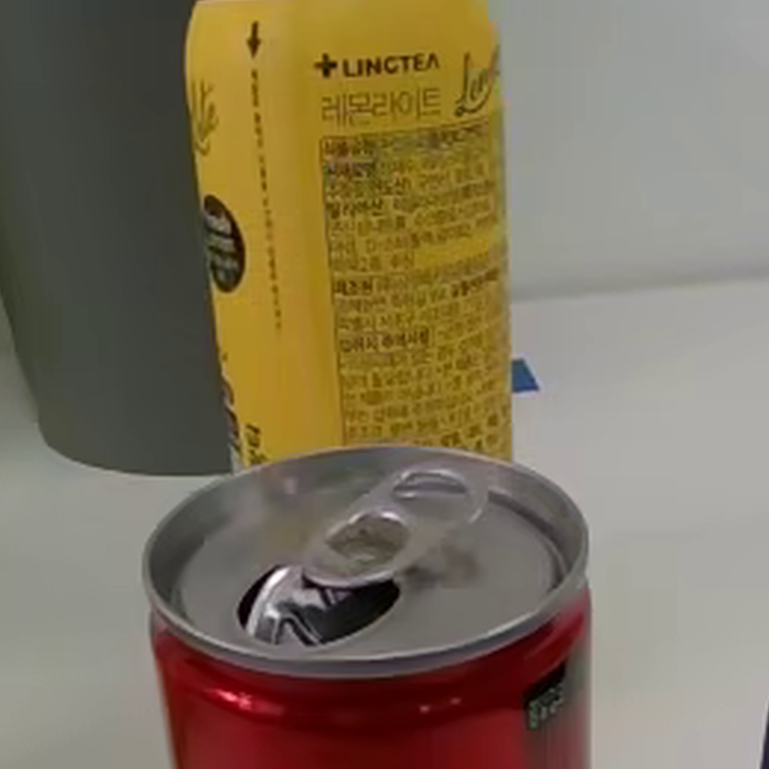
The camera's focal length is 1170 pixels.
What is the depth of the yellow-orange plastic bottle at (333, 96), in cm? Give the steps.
Physical size ~ 5.8 cm
Edge pixels: (191, 103), (499, 88)
Size in the image = sqrt((499 - 191)**2 + (103 - 88)**2) = 308 px
Depth = focal length * physical size / size in the image = 1170 * 5.8 / 308 = 22.0 cm
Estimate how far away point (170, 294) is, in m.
0.380
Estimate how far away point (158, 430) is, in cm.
40.5
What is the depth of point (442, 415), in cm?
23.0
